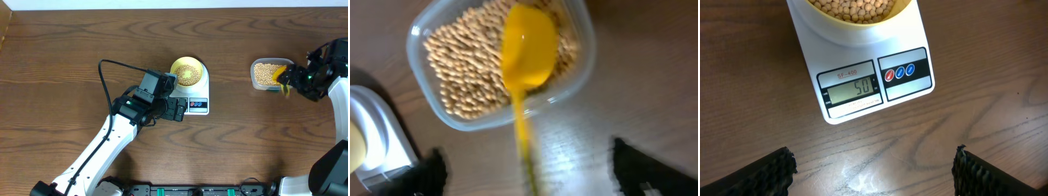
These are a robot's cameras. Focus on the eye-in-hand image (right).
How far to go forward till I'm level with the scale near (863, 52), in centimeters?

13.8cm.

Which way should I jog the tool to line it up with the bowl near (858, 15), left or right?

Left.

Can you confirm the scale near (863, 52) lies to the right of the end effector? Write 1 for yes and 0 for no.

0

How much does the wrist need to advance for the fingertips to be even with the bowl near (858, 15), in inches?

4.7in.

